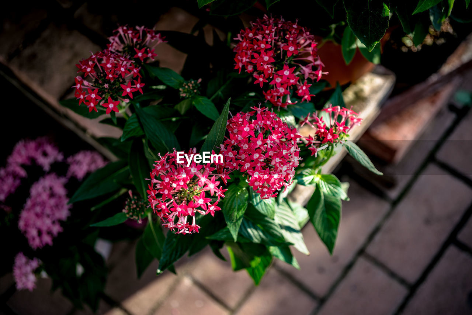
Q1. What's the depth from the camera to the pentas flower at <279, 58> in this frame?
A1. 0.389 meters or so.

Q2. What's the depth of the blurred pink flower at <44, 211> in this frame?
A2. 0.498 meters or so.

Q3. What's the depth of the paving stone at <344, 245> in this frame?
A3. 0.665 meters or so.

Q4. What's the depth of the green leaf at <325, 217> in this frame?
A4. 0.406 meters or so.

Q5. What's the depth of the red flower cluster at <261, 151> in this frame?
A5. 0.335 meters or so.

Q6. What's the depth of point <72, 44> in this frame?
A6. 0.537 meters or so.

